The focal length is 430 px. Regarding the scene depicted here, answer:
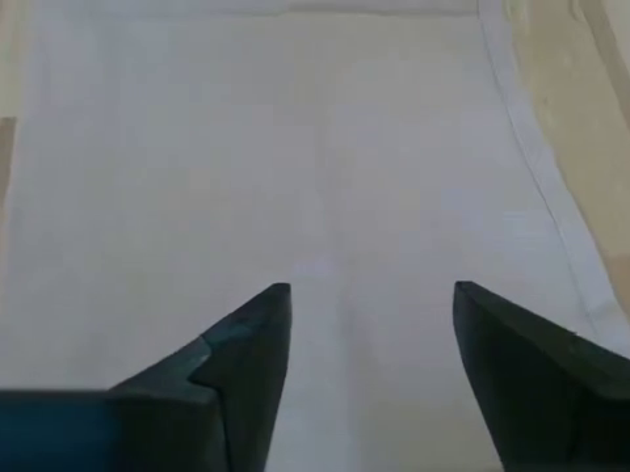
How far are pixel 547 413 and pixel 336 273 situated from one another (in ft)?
0.356

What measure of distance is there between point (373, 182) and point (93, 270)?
0.387 ft

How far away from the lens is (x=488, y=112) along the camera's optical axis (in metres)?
0.203

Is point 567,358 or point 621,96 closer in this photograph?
point 567,358

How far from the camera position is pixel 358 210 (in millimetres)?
181

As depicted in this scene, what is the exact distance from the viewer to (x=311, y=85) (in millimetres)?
205

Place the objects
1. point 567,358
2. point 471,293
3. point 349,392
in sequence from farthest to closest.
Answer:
1. point 349,392
2. point 471,293
3. point 567,358

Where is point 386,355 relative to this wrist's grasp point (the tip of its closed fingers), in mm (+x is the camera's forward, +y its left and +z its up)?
(50, -11, -26)

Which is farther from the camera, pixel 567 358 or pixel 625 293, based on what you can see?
pixel 625 293

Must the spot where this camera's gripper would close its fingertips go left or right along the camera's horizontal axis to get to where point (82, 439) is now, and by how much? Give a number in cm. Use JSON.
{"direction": "left", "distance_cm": 3.5}

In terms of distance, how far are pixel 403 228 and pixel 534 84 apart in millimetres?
111

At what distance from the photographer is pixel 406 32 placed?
22.1cm

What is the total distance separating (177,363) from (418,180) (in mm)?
146

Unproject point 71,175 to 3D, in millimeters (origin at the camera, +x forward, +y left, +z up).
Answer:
(182, 101, 25)

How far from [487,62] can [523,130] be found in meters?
0.043

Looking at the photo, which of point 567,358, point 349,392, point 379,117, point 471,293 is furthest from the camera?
point 379,117

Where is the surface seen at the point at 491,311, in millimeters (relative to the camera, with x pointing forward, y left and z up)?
(85, -36, -15)

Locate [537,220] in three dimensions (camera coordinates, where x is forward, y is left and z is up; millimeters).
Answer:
(182, -98, 7)

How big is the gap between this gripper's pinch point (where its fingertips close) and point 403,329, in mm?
60

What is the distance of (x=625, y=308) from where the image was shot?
0.169 m

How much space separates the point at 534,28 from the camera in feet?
0.744

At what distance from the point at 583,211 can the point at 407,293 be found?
0.092 m

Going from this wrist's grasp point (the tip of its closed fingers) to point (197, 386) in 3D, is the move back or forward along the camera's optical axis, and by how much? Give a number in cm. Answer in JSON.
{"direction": "back", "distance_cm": 5.0}

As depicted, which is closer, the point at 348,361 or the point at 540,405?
the point at 540,405

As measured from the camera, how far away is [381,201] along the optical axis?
0.600ft

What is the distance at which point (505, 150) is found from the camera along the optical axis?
0.195 m

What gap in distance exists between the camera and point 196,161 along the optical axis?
0.612 feet
